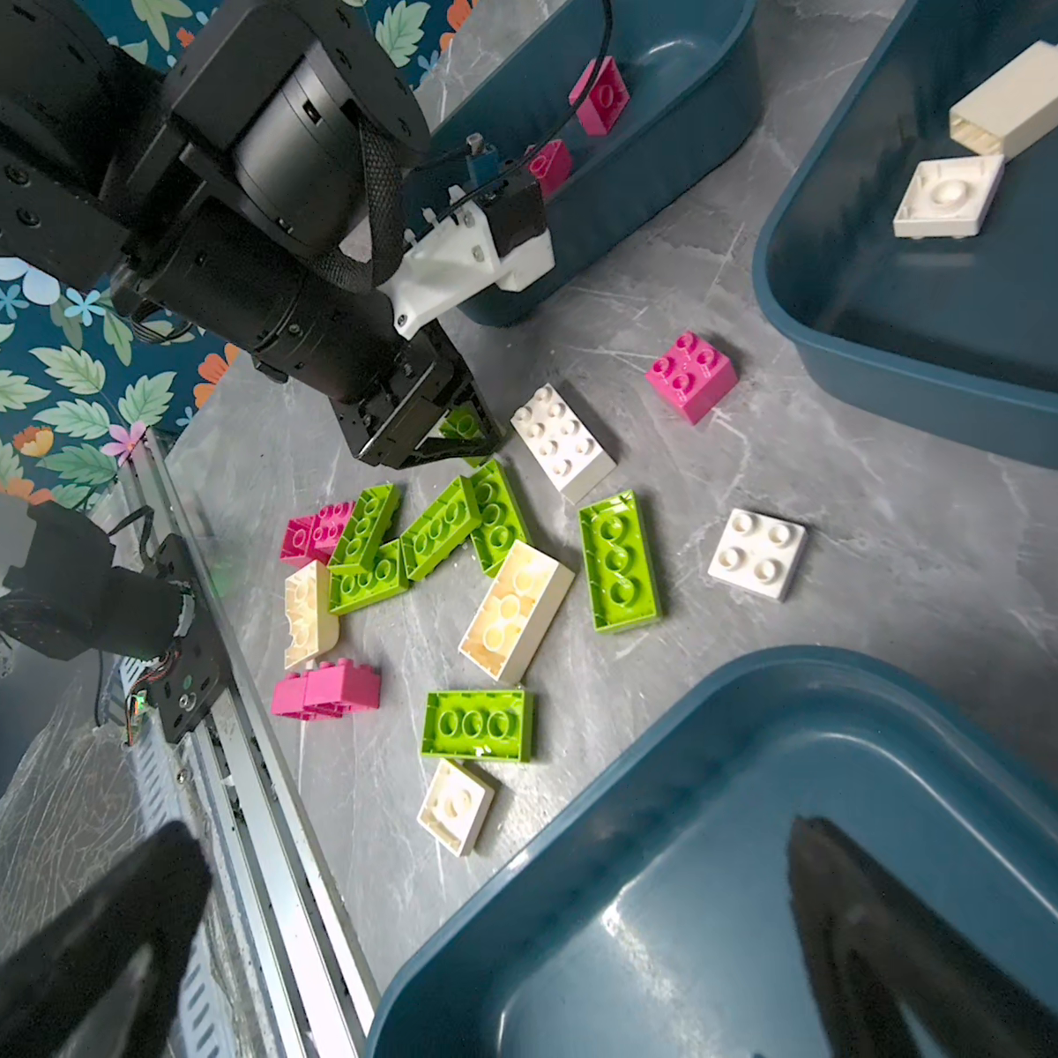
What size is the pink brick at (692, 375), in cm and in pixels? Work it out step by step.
Physical size ~ 3.5 cm
Edge pixels: (669, 351), (718, 401)
Apparent size = sqrt((718 - 669)**2 + (401 - 351)**2) = 70 px
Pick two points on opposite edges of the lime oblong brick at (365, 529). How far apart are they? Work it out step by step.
Physical size ~ 6.8 cm
Edge pixels: (347, 572), (386, 484)
Apparent size = sqrt((386 - 347)**2 + (572 - 484)**2) = 96 px
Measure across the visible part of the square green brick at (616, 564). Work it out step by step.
Physical size ~ 6.5 cm
Edge pixels: (604, 499), (629, 627)
Apparent size = sqrt((629 - 604)**2 + (627 - 499)**2) = 130 px
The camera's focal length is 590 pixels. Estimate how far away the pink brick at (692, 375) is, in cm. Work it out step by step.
Depth = focal length * physical size / apparent size = 590 * 3.5 / 70 = 29.5 cm
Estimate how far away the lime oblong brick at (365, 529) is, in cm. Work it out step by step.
Depth = focal length * physical size / apparent size = 590 * 6.8 / 96 = 41.8 cm
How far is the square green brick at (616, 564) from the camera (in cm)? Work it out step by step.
Depth = focal length * physical size / apparent size = 590 * 6.5 / 130 = 29.5 cm
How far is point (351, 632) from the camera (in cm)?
40.0
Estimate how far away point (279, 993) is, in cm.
32.4
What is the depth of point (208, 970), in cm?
35.7
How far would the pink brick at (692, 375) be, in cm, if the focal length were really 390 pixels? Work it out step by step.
Depth = focal length * physical size / apparent size = 390 * 3.5 / 70 = 19.5 cm
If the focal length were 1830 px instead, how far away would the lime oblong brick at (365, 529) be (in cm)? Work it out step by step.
Depth = focal length * physical size / apparent size = 1830 * 6.8 / 96 = 129.6 cm
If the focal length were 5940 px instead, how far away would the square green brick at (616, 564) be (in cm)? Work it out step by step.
Depth = focal length * physical size / apparent size = 5940 * 6.5 / 130 = 297.0 cm
